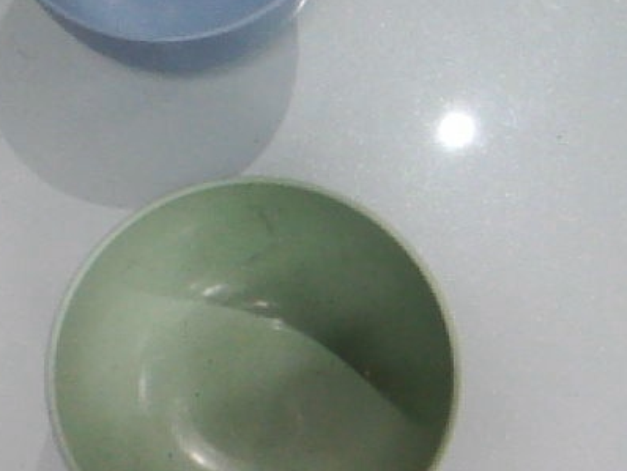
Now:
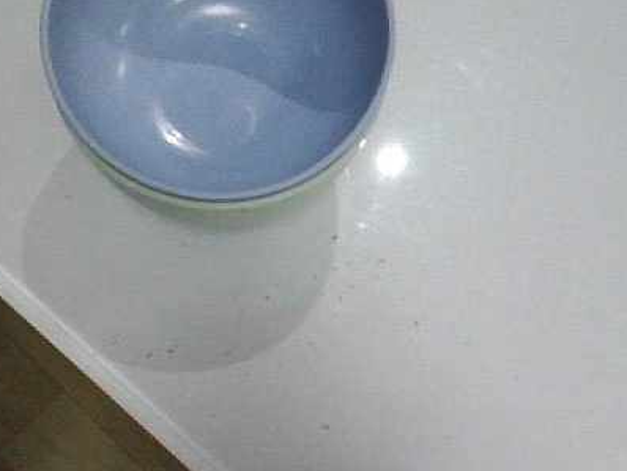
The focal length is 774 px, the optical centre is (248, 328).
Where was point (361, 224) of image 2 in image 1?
out of view
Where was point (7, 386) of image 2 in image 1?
hidden
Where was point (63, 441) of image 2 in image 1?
out of view
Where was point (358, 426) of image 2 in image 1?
out of view
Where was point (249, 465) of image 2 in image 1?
out of view
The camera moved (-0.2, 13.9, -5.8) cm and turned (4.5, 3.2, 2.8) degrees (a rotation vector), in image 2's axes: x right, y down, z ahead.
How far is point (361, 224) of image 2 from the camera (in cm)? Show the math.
In image 1: out of view, so can't triangulate
Estimated depth ≈ 35.1 cm
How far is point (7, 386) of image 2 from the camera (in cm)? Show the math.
In image 1: hidden, so can't triangulate
Estimated depth ≈ 113.8 cm
